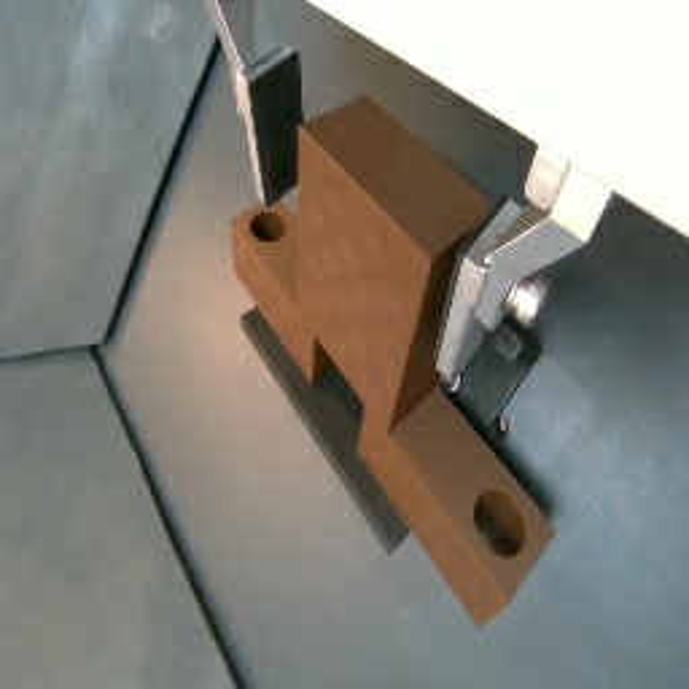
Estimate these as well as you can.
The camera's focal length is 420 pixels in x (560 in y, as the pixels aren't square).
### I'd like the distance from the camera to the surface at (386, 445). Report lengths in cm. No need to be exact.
approx. 17 centimetres

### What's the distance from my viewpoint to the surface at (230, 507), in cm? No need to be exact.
approx. 28 centimetres

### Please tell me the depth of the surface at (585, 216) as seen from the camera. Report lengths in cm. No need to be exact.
approx. 9 centimetres

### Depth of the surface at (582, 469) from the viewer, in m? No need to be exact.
approx. 0.17 metres

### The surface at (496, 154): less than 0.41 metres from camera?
yes

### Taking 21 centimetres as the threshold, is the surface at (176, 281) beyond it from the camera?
yes

